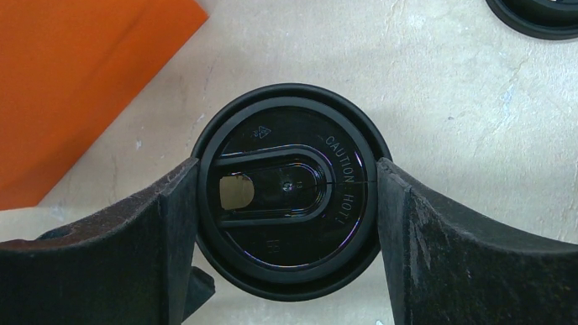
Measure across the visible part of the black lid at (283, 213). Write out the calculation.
Real size ≈ 8.4 cm
Endpoints: (273, 299), (300, 85)
Size in the image = sqrt((300 - 273)^2 + (299 - 85)^2) = 216 px
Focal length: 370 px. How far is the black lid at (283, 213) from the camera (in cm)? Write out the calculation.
Depth = focal length * real size / size in the image = 370 * 8.4 / 216 = 14.4 cm
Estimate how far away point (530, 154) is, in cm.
22.3
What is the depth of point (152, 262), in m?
0.094
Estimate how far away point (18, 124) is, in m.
0.215
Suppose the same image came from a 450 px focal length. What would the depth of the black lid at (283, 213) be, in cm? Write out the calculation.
Depth = focal length * real size / size in the image = 450 * 8.4 / 216 = 17.5 cm
